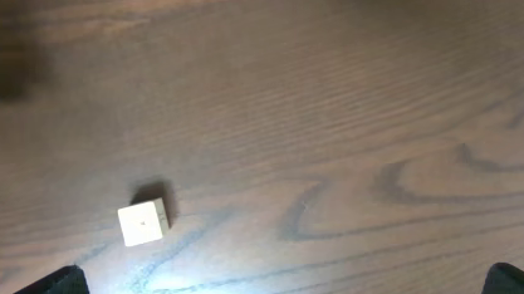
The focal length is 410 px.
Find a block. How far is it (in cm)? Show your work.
Pixel: (142, 217)
Endpoints: (139, 203), (148, 241)
Size in pixels = sqrt((148 - 139)^2 + (241 - 203)^2) = 39 px
Actual size: about 3.1 cm
Distance = focal length * actual size / size in pixels = 410 * 3.1 / 39 = 32.6 cm
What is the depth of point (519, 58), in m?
0.37
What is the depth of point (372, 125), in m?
0.36
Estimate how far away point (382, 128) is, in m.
0.36
